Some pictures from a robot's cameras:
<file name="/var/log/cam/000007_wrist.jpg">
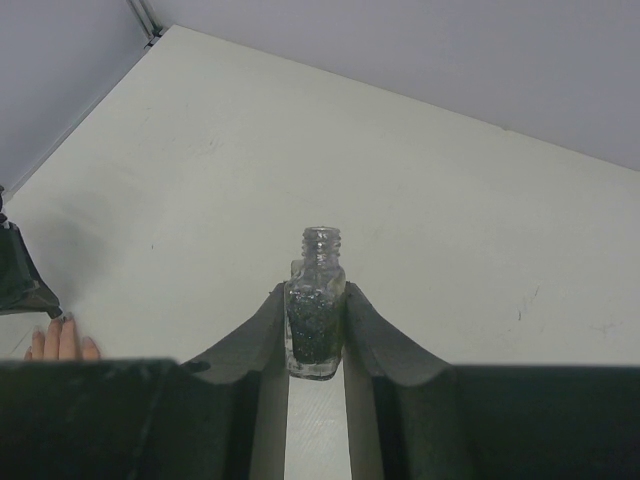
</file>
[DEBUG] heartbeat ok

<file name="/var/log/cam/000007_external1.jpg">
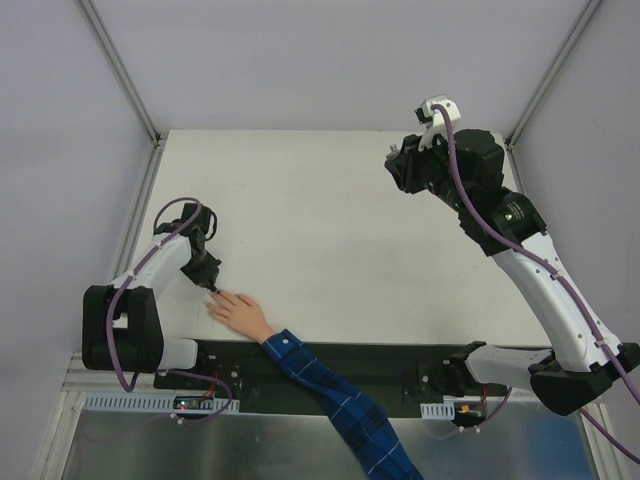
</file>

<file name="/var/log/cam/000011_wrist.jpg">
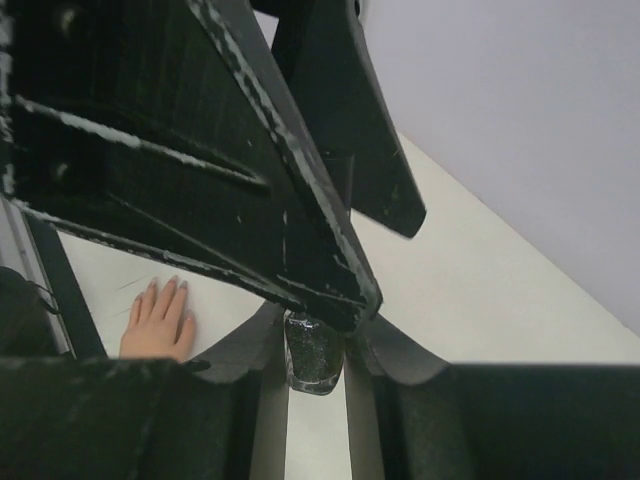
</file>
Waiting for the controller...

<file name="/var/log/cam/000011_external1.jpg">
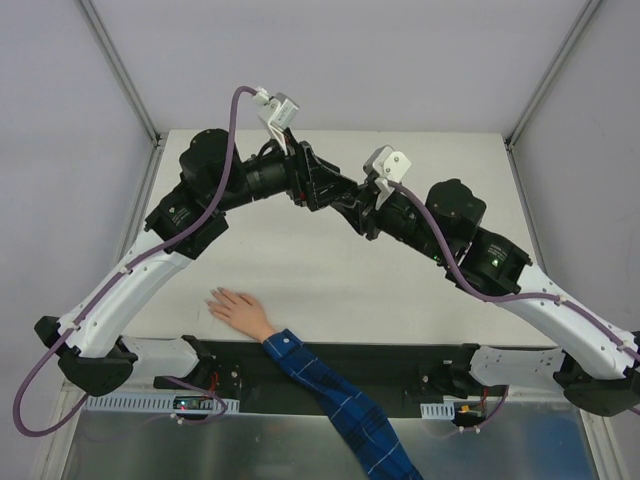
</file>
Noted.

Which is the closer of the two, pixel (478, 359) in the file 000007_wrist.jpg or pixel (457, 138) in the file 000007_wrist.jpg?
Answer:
pixel (478, 359) in the file 000007_wrist.jpg
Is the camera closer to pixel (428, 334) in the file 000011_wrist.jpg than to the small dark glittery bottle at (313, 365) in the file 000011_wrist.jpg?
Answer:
no
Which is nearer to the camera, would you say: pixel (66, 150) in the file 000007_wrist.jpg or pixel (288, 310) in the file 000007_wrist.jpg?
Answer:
pixel (288, 310) in the file 000007_wrist.jpg
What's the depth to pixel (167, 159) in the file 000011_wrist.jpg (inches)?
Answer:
about 3.3 inches
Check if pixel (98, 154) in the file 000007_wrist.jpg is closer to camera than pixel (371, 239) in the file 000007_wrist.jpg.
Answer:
no
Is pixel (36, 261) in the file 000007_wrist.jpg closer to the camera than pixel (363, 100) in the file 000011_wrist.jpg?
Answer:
no
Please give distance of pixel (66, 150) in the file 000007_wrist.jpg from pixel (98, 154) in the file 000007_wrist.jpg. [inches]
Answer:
about 2.6 inches
